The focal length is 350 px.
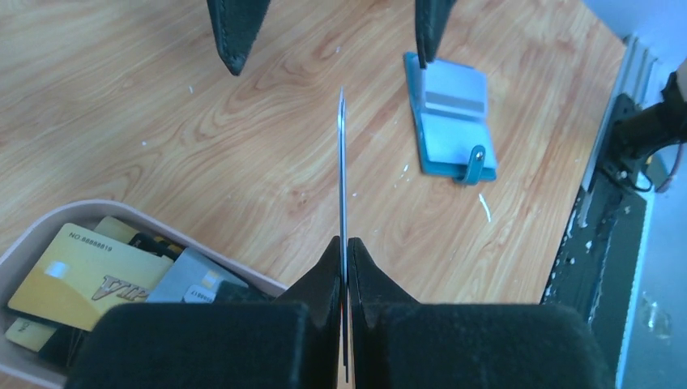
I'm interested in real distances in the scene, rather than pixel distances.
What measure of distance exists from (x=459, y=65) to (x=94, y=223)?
408 mm

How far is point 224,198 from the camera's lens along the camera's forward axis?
290 mm

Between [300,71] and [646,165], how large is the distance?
568 mm

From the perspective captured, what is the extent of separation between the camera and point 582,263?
0.433 meters

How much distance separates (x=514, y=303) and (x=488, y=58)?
33.2cm

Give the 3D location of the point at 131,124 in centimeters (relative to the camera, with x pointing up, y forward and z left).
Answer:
(5.9, 28.0, 17.6)

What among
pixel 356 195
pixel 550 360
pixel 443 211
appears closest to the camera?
pixel 550 360

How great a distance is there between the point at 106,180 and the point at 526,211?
43.2 centimetres

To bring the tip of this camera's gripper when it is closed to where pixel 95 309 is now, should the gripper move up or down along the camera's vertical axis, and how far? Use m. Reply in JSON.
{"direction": "down", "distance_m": 0.050}

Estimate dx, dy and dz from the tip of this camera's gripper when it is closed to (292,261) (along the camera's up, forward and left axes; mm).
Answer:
(-35, 147, 48)

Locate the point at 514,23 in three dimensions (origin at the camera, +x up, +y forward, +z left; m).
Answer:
(0.275, 0.546, -0.260)

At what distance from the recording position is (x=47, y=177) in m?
0.247

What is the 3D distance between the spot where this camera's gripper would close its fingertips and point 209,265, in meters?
0.143

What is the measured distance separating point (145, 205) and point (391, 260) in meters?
0.214

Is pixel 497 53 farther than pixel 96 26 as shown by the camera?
Yes

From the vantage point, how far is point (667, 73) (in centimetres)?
70.7

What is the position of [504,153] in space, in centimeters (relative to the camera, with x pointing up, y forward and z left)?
(5.6, 44.0, -19.5)

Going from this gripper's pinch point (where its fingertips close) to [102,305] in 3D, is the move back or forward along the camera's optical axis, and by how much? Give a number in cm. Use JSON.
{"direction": "forward", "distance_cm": 6.6}

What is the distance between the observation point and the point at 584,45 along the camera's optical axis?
0.612m

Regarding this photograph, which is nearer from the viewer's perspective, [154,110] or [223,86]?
[154,110]

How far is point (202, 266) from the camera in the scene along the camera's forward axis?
24.6cm

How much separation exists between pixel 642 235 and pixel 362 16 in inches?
19.37

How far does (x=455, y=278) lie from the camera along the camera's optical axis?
0.354 m

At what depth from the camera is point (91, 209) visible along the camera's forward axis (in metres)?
0.222

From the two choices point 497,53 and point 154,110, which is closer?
point 154,110

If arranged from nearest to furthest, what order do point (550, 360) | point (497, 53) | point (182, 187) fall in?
point (550, 360) → point (182, 187) → point (497, 53)

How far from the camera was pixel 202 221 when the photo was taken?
0.278 m
